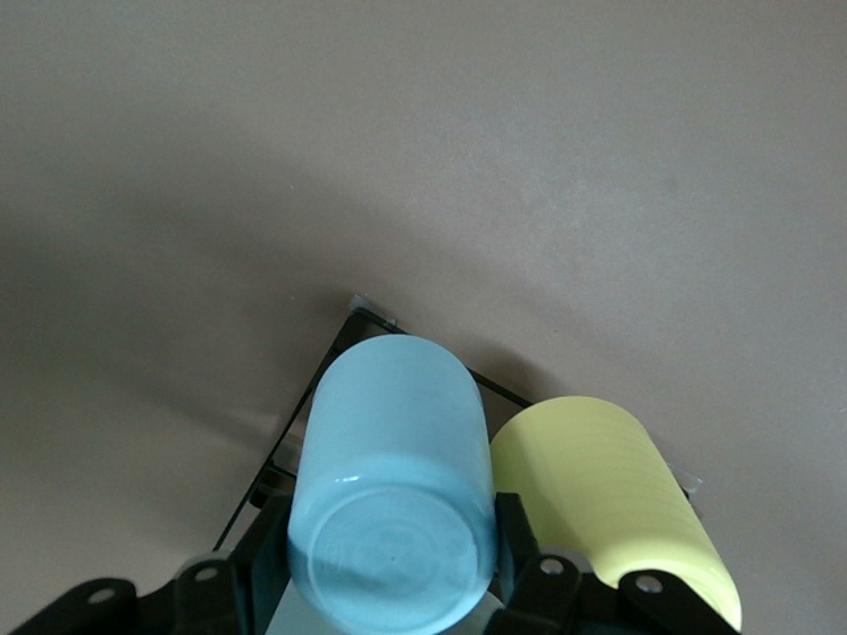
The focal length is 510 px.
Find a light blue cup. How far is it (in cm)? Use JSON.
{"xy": [392, 529], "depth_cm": 13.1}
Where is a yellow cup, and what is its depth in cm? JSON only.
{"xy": [601, 495], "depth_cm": 16.8}
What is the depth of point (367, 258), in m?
0.28
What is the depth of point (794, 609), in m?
0.34
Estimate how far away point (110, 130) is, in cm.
25.7
